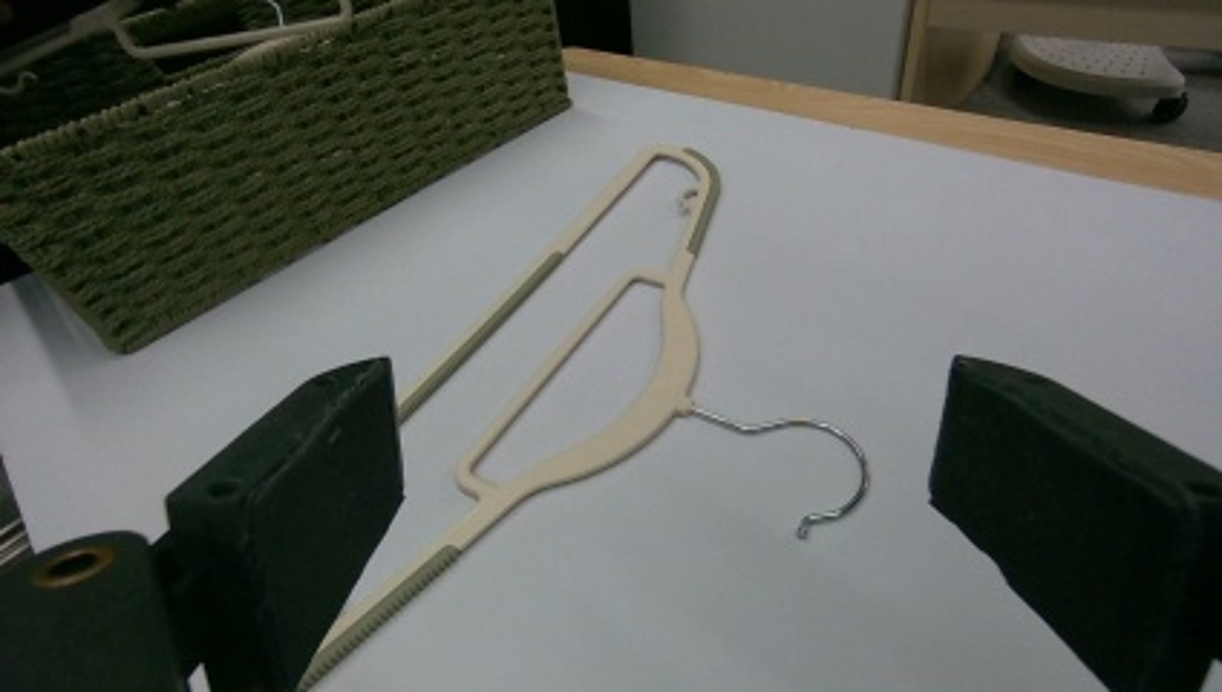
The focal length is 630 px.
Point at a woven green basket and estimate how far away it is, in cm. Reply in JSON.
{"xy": [171, 194], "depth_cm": 34.6}
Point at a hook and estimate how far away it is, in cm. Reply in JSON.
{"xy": [747, 428], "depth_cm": 25.8}
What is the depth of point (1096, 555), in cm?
6.9
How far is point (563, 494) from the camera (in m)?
0.25
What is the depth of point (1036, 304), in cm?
28.6
